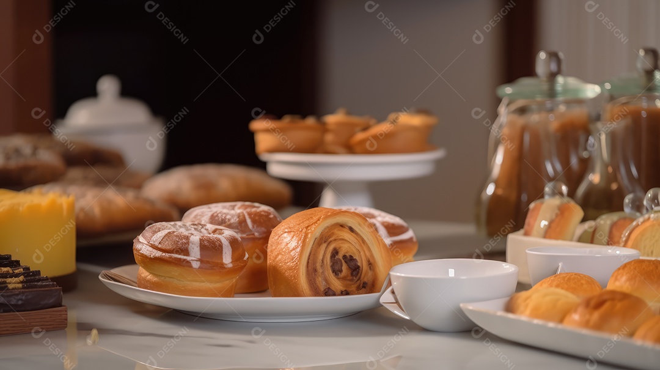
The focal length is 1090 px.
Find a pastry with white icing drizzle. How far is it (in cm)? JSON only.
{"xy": [189, 258], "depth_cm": 94.4}
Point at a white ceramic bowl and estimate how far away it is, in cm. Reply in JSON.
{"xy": [447, 290], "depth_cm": 89.1}
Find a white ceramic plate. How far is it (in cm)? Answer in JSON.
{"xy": [249, 303], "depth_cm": 92.3}
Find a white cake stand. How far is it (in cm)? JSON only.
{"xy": [349, 171], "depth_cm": 134.6}
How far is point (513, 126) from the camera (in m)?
1.326
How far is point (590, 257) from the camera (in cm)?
95.5
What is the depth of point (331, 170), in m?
1.346
